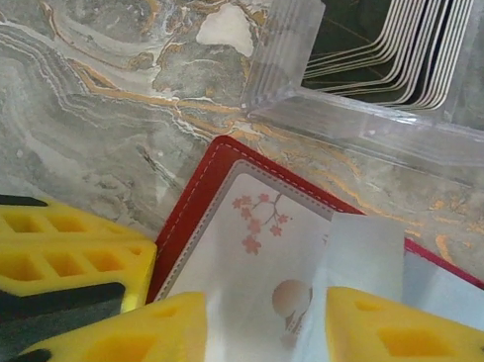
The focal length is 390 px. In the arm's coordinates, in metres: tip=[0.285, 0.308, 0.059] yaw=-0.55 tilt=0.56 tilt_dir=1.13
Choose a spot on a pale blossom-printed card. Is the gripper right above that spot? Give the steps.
Pale blossom-printed card: at (260, 241)
Where the gripper would land: (273, 277)
Offset right in the picture ≈ -0.004 m
Offset up in the picture ≈ 0.012 m
Picture right, in the arm's axes = (cos(yaw), sin(yaw)) = (cos(-0.55), sin(-0.55)) = (0.853, -0.523)
Picture up, in the arm's axes = (-sin(yaw), cos(yaw)) = (0.523, 0.853)
Move = offset right × picture right + offset up × picture up = -0.004 × (0.853, -0.523) + 0.012 × (0.523, 0.853) = (0.003, 0.012) m
New position = tip + move = (0.285, 0.308) + (0.003, 0.012) = (0.288, 0.320) m
Distance to move = √(0.003² + 0.012²) = 0.012 m
Lined up (within 0.02 m)? 0.012 < 0.02, so yes
